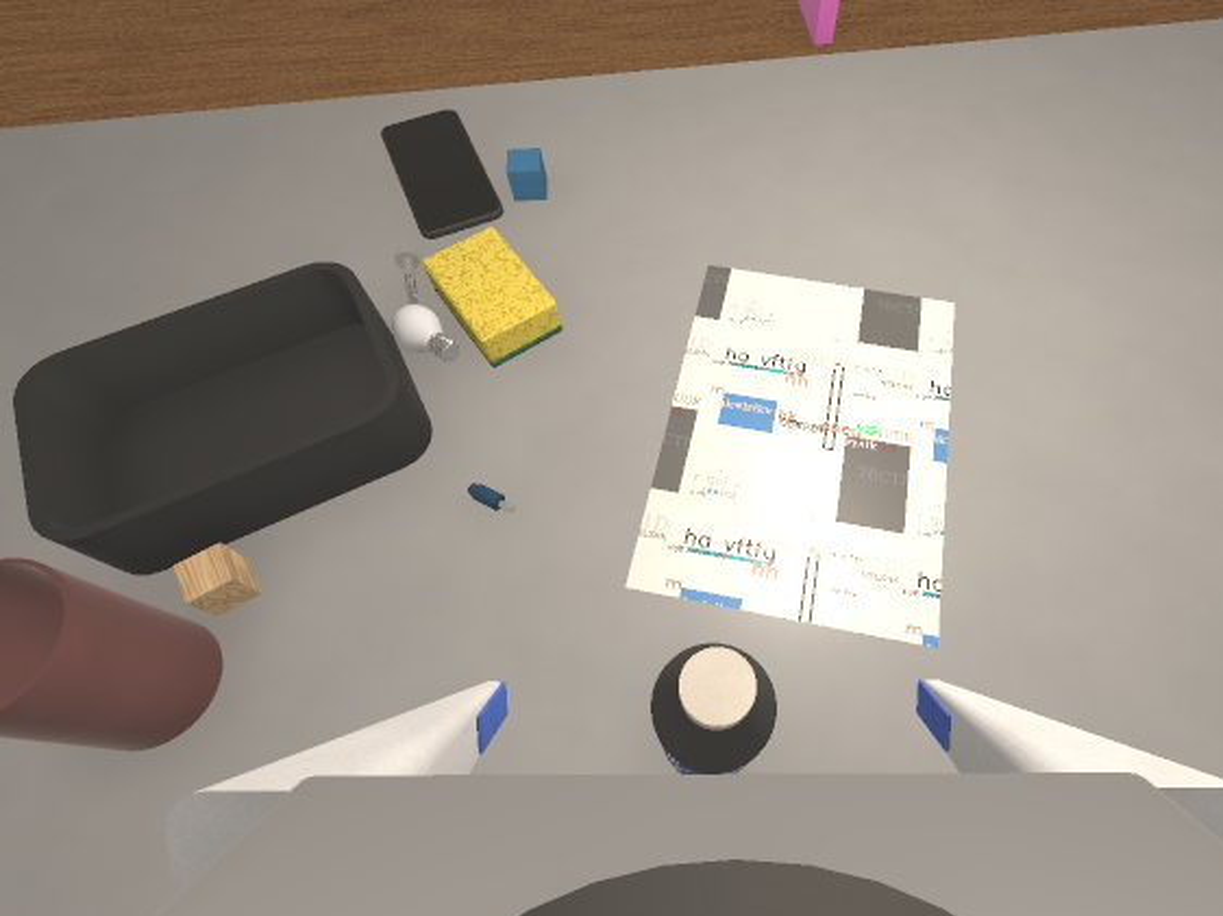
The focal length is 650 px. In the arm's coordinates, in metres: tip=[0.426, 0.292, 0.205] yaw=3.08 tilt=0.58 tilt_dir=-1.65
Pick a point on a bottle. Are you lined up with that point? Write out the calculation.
Bottle: pixel (712, 703)
Going straight down, the gripper lands at: (703, 748)
Error right in the picture ≈ 0.003 m
Error up in the picture ≈ 0.013 m
Picture right, in the arm's axes = (cos(yaw), sin(yaw)) = (cos(3.08), sin(3.08)) = (-0.998, 0.062)
Picture up, in the arm's axes = (-sin(yaw), cos(yaw)) = (-0.062, -0.998)
Move = error right × picture right + error up × picture up = 0.003 × (-0.998, 0.062) + 0.013 × (-0.062, -0.998) = (-0.004, -0.013) m
New position = tip + move = (0.426, 0.292) + (-0.004, -0.013) = (0.422, 0.279) m
Length of the move = √((-0.004)² + (-0.013)²) = 0.014 m
Lined up (within 0.02 m)? 0.014 < 0.02, so yes
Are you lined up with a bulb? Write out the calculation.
Bulb: pixel (423, 333)
Going straight down, the gripper lands at: (703, 748)
Error right in the picture ≈ -0.207 m
Error up in the picture ≈ 0.308 m
Picture right, in the arm's axes = (cos(yaw), sin(yaw)) = (cos(3.08), sin(3.08)) = (-0.998, 0.062)
Picture up, in the arm's axes = (-sin(yaw), cos(yaw)) = (-0.062, -0.998)
Move = error right × picture right + error up × picture up = -0.207 × (-0.998, 0.062) + 0.308 × (-0.062, -0.998) = (0.187, -0.320) m
New position = tip + move = (0.426, 0.292) + (0.187, -0.320) = (0.613, -0.028) m
Length of the move = √(0.187² + (-0.320)²) = 0.371 m
Lined up (within 0.02 m)? 0.371 ≥ 0.02, so no
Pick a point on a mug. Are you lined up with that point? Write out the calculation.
Mug: pixel (96, 664)
Going straight down, the gripper lands at: (703, 748)
Error right in the picture ≈ -0.305 m
Error up in the picture ≈ 0.046 m
Picture right, in the arm's axes = (cos(yaw), sin(yaw)) = (cos(3.08), sin(3.08)) = (-0.998, 0.062)
Picture up, in the arm's axes = (-sin(yaw), cos(yaw)) = (-0.062, -0.998)
Move = error right × picture right + error up × picture up = -0.305 × (-0.998, 0.062) + 0.046 × (-0.062, -0.998) = (0.302, -0.065) m
New position = tip + move = (0.426, 0.292) + (0.302, -0.065) = (0.728, 0.227) m
Length of the move = √(0.302² + (-0.065)²) = 0.309 m
Lined up (within 0.02 m)? 0.309 ≥ 0.02, so no
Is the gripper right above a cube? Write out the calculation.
Cube: pixel (216, 579)
Going straight down, the gripper lands at: (703, 748)
Error right in the picture ≈ -0.304 m
Error up in the picture ≈ 0.111 m
Picture right, in the arm's axes = (cos(yaw), sin(yaw)) = (cos(3.08), sin(3.08)) = (-0.998, 0.062)
Picture up, in the arm's axes = (-sin(yaw), cos(yaw)) = (-0.062, -0.998)
Move = error right × picture right + error up × picture up = -0.304 × (-0.998, 0.062) + 0.111 × (-0.062, -0.998) = (0.297, -0.130) m
New position = tip + move = (0.426, 0.292) + (0.297, -0.130) = (0.723, 0.162) m
Length of the move = √(0.297² + (-0.130)²) = 0.324 m
Lined up (within 0.02 m)? 0.324 ≥ 0.02, so no
